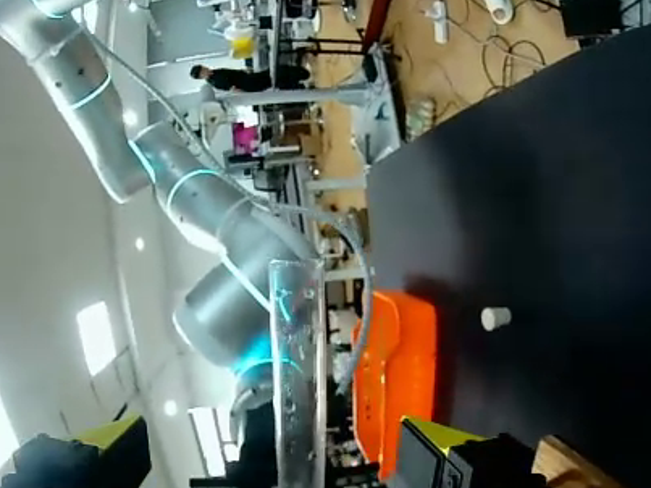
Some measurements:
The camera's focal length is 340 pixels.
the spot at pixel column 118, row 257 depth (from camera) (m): 3.34
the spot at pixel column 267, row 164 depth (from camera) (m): 4.87
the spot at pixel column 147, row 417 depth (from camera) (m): 3.35
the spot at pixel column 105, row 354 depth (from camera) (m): 2.70
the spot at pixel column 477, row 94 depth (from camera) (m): 1.32
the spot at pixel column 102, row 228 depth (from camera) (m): 3.19
